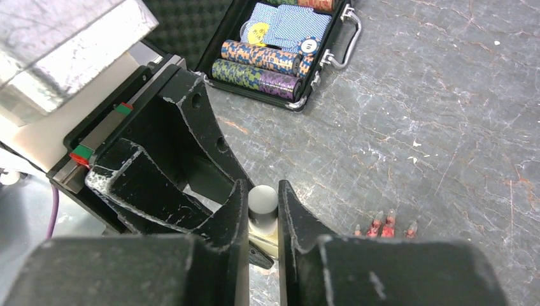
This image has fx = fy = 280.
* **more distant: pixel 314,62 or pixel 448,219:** Pixel 314,62
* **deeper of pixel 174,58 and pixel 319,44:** Pixel 319,44
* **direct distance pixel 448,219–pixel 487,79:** 22.1 centimetres
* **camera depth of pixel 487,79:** 40.8 centimetres
